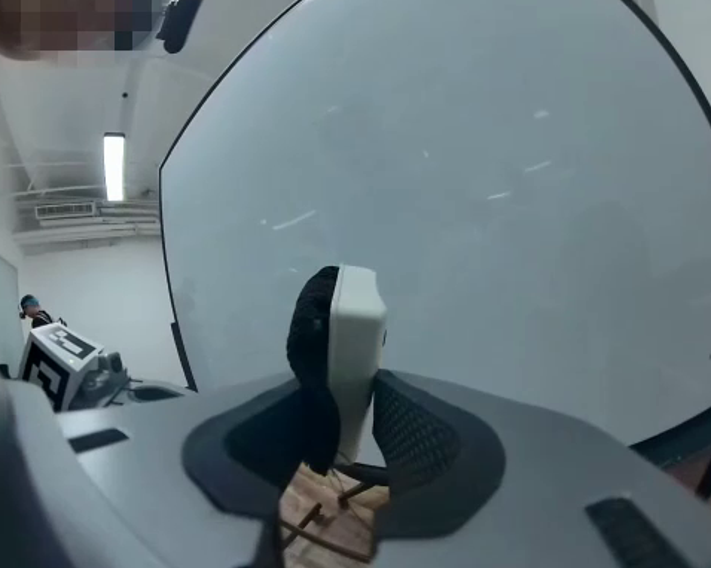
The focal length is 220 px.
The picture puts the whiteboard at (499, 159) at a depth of 188 mm.
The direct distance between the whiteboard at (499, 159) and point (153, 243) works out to 4342 mm.
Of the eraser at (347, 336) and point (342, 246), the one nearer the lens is the eraser at (347, 336).
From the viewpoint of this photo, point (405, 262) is 255 mm away.
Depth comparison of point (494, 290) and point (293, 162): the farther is point (293, 162).
